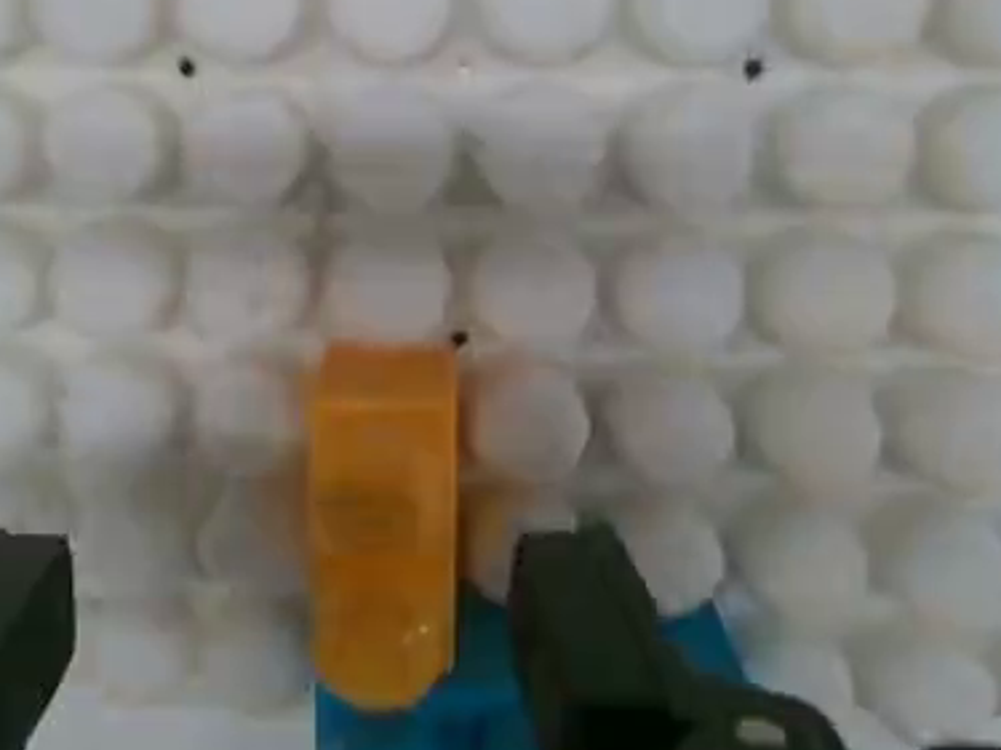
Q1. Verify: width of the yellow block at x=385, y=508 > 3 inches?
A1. Nope.

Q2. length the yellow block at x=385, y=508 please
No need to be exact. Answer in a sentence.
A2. The true length of the yellow block at x=385, y=508, not its pixel size, is 3 inches.

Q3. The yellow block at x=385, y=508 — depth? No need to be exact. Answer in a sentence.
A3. The yellow block at x=385, y=508 sits 8 inches from the camera.

